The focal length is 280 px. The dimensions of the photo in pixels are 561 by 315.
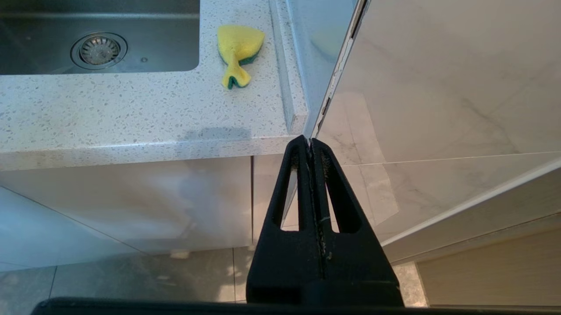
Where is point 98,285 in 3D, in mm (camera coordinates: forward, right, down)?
(1037, -681, 463)

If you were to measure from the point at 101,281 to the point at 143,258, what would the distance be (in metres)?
0.158

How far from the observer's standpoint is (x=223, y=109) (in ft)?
1.061

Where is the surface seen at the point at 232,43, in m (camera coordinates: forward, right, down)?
(0.341, -0.062, -0.141)

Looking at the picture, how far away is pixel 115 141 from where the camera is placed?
0.961ft

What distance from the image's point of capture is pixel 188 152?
31.4 cm

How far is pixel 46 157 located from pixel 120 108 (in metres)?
0.088

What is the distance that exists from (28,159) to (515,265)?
101.1cm

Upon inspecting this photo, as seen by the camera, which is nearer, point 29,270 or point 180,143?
point 180,143

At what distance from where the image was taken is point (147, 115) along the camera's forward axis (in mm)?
310

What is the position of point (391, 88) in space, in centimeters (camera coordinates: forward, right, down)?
(23.1, 8.8, -5.9)

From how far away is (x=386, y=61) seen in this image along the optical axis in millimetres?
203

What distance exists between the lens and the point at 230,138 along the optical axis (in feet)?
1.015

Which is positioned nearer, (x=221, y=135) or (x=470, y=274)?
(x=221, y=135)

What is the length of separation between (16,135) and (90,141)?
0.233 ft

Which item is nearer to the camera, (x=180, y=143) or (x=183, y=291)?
(x=180, y=143)

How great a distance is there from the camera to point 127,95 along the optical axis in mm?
319

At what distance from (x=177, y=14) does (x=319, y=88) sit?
0.610m

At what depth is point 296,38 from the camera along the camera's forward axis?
315mm

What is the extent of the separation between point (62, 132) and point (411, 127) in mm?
361

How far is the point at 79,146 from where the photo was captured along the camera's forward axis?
0.939 feet
